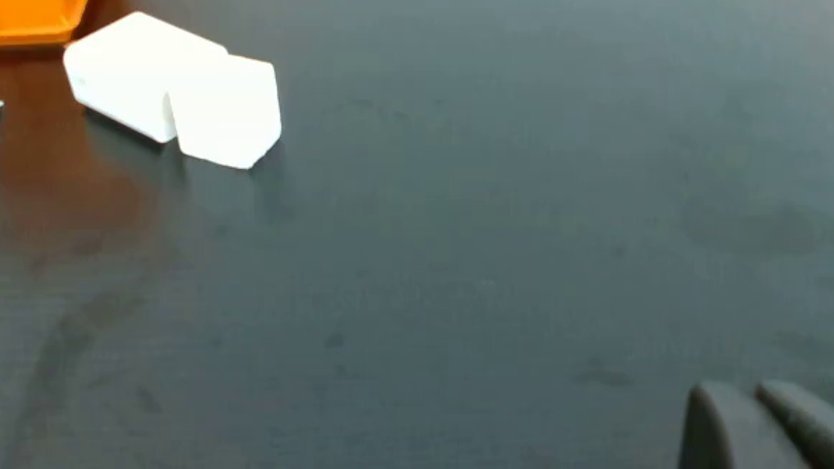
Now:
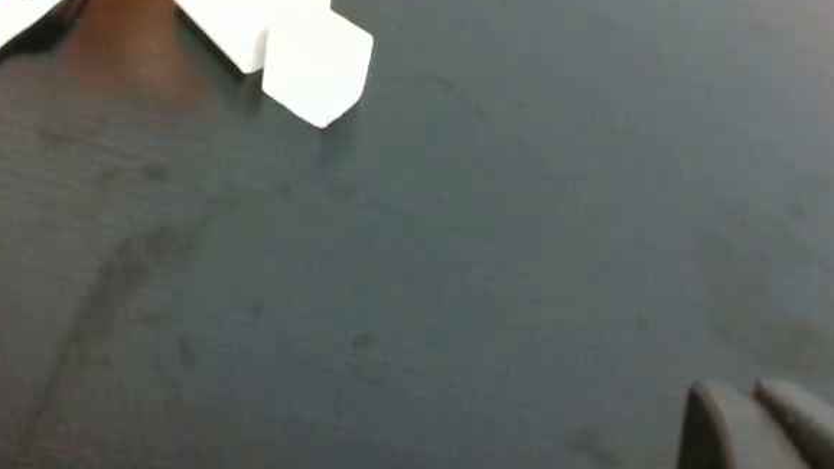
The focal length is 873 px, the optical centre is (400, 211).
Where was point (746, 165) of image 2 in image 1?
[678, 94]
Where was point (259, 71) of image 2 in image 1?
[174, 136]
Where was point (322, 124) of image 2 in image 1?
[248, 165]
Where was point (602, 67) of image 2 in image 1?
[511, 52]
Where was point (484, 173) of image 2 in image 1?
[420, 166]
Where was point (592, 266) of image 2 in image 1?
[551, 216]
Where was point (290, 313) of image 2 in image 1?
[251, 336]
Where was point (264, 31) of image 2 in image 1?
[166, 94]
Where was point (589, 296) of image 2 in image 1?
[556, 242]
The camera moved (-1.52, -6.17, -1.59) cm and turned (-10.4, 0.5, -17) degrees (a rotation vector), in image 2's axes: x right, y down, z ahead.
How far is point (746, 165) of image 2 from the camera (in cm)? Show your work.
Same point in image 1: (678, 94)
Lens distortion: small
With the camera's turn undone = (678, 94) rotated by (10.4, -0.5, 17) degrees = (725, 20)
Disparity in y = 20 - 165 = -145 px
Pixels from centre = 20 - 211 = -191 px
Depth = (focal length * move down - pixels from centre * move ahead) / disparity = (873 * (-6.17) - (-191) * (-1.59)) / (-145) = (-5386.41 - 303.69) / (-145) = -5690.1 / (-145) = 39.2 cm
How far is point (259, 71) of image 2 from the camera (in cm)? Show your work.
Same point in image 1: (174, 136)
Lens distortion: small
With the camera's turn undone = (174, 136) rotated by (10.4, -0.5, 17) degrees = (214, -94)
Disparity in y = -94 - 71 = -165 px
Pixels from centre = -94 - 211 = -305 px
Depth = (focal length * move down - pixels from centre * move ahead) / disparity = (873 * (-6.17) - (-305) * (-1.59)) / (-165) = (-5386.41 - 484.95) / (-165) = -5871.36 / (-165) = 35.6 cm
